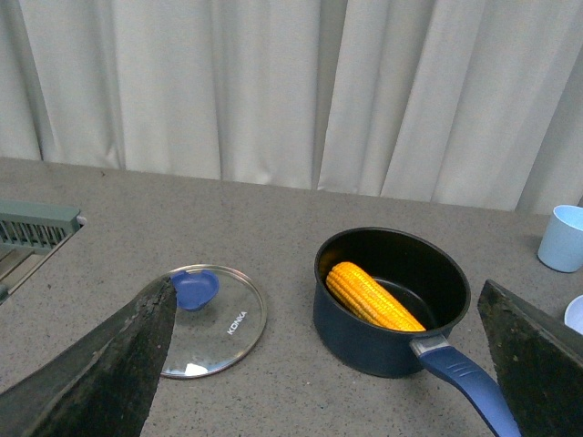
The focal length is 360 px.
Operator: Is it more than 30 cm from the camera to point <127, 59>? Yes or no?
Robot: Yes
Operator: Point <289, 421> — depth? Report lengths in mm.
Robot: 342
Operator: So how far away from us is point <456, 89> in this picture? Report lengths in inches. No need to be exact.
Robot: 23
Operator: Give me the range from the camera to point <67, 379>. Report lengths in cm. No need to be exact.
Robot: 6
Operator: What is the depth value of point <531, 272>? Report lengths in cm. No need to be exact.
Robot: 56
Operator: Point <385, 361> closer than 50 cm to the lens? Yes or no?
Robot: Yes
